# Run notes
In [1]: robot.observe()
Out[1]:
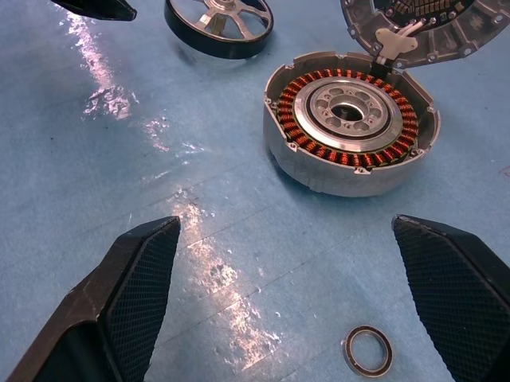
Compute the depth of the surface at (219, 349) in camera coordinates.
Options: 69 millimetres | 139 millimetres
139 millimetres

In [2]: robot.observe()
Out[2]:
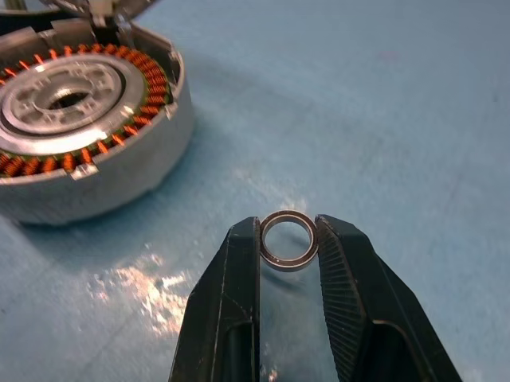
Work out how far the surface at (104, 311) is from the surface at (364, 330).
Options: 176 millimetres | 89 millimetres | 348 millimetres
89 millimetres

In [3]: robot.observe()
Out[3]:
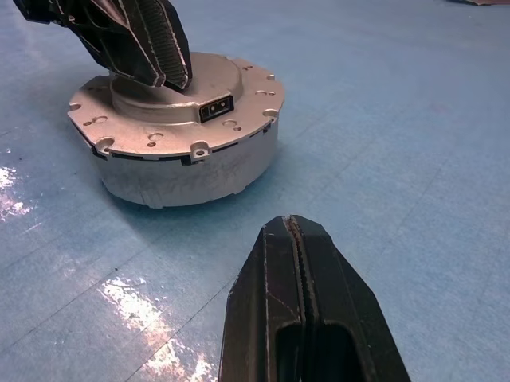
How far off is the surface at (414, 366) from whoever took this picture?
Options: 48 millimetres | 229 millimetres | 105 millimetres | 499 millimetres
105 millimetres

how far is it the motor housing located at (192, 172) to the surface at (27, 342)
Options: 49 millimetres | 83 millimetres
83 millimetres

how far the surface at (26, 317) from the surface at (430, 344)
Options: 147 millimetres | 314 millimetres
147 millimetres

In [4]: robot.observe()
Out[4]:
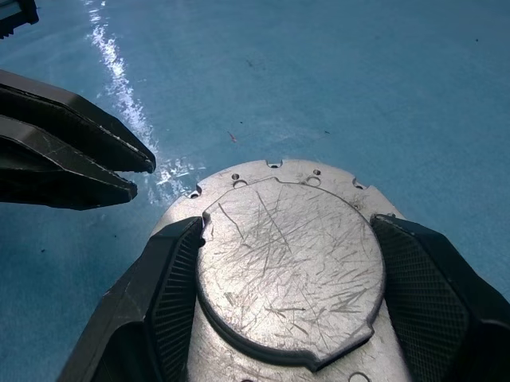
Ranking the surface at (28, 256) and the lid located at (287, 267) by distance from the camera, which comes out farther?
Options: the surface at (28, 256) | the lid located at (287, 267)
the surface at (28, 256)

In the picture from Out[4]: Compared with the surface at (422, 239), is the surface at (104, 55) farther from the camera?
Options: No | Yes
Yes

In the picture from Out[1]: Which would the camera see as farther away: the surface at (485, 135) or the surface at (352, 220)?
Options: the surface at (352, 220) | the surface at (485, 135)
the surface at (485, 135)

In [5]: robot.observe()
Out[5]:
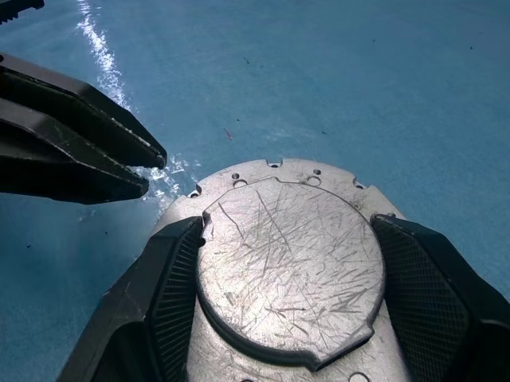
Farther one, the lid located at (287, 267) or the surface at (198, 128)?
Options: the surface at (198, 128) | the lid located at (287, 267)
the surface at (198, 128)

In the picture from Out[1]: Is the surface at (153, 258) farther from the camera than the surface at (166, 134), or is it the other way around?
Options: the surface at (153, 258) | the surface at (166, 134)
the surface at (166, 134)

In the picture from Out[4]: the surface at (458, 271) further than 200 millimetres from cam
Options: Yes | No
No

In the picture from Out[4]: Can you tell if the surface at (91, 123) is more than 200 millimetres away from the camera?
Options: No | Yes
No

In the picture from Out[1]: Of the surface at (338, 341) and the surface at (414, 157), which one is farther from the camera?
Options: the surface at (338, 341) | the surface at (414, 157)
the surface at (414, 157)

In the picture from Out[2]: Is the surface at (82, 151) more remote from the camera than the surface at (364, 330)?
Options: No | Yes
Yes

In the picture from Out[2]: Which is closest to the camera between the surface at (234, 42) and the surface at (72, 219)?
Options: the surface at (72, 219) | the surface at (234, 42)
the surface at (72, 219)

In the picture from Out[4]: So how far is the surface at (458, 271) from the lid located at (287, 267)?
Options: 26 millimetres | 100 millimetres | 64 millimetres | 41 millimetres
41 millimetres

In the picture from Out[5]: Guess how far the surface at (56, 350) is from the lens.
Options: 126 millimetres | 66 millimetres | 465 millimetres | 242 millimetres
126 millimetres

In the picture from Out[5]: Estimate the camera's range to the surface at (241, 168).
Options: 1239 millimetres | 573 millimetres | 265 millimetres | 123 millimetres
123 millimetres

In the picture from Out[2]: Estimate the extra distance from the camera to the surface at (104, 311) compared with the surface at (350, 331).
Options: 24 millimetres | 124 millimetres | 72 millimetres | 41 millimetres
41 millimetres

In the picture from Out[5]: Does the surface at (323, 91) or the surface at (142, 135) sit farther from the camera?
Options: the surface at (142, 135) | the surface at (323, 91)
the surface at (323, 91)

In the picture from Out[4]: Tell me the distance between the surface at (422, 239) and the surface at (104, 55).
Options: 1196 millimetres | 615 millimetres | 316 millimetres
316 millimetres

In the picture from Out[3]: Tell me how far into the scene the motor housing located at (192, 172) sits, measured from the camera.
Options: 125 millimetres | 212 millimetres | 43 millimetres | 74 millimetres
125 millimetres

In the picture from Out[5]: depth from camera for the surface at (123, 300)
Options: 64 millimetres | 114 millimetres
64 millimetres

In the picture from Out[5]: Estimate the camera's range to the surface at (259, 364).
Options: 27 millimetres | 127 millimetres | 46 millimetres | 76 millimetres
76 millimetres

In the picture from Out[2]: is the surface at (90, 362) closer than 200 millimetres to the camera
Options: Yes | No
Yes

